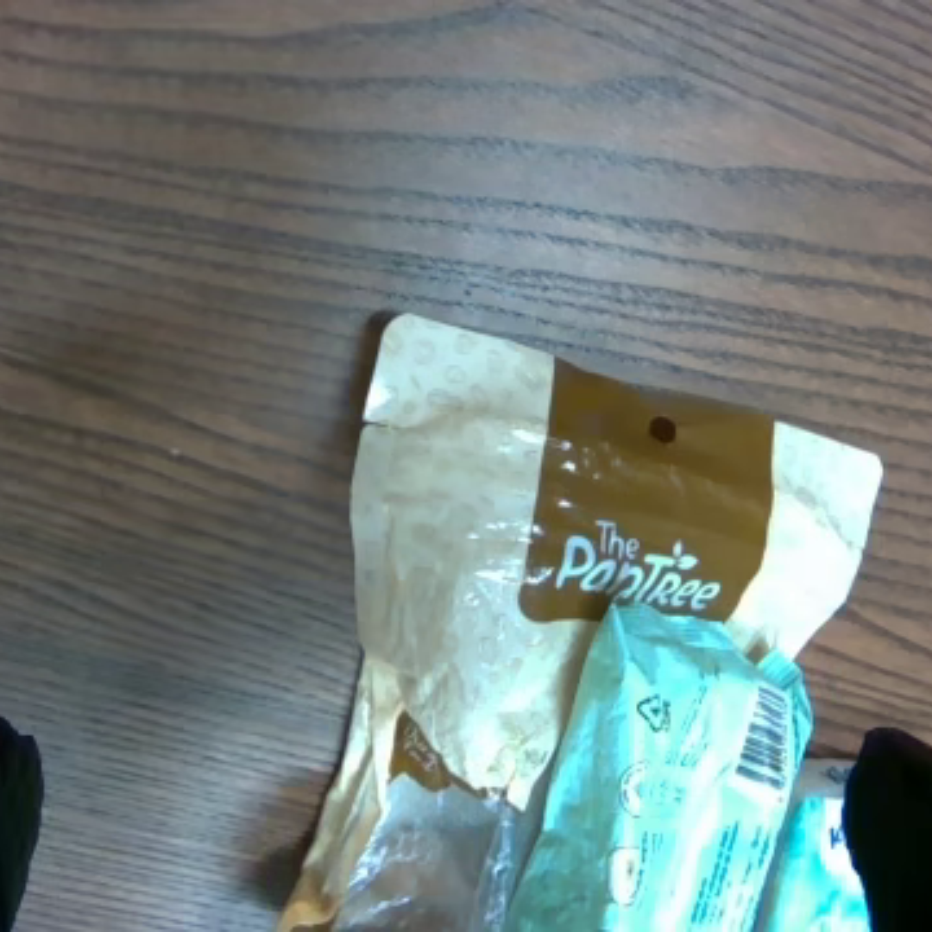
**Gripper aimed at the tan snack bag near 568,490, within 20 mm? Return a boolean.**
false

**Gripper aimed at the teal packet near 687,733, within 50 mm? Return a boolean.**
false

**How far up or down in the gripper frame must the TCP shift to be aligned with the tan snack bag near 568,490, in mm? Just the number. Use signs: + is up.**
-21

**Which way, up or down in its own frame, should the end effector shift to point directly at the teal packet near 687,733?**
down

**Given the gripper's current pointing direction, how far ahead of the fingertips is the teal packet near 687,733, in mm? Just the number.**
82

